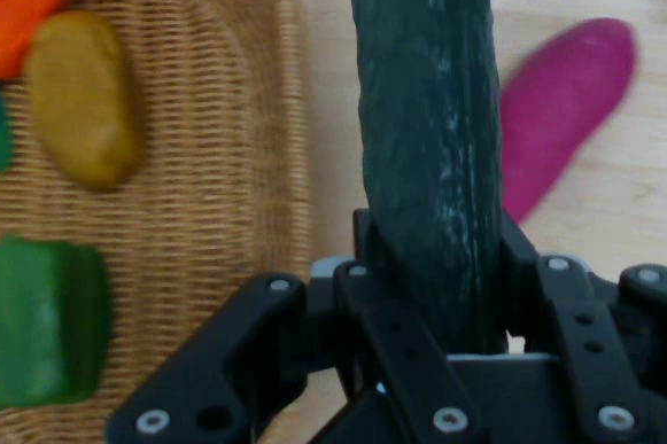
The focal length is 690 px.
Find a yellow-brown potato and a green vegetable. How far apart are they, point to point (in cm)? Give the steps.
Yellow-brown potato: at (86, 117), depth: about 34.7 cm
Green vegetable: at (31, 306), depth: about 31.6 cm
Offset in the image plane: about 8.9 cm
Depth offset = 34.7 - 31.6 = 3.1 cm
Distance = sqrt(offset in the image plane^2 + depth offset^2) = sqrt(8.9^2 + 3.1^2) = 9.4 cm
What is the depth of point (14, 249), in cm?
32.2
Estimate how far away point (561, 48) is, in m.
0.327
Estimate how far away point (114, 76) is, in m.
0.353
